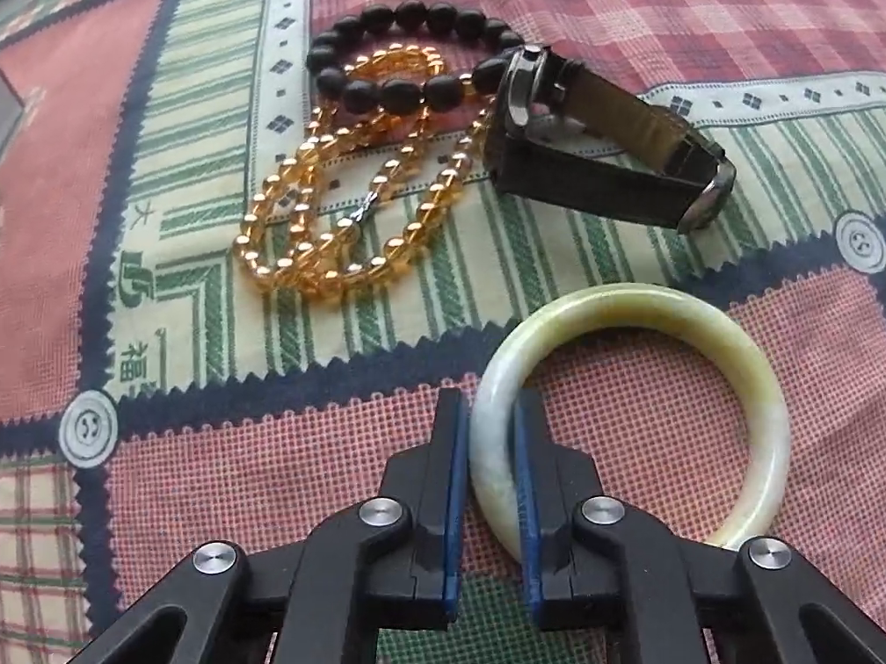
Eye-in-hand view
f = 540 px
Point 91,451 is 0 centimeters above the bed.
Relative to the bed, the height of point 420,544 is 4 centimeters.
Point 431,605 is 5 centimeters above the bed.
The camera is 13 centimeters above the bed.
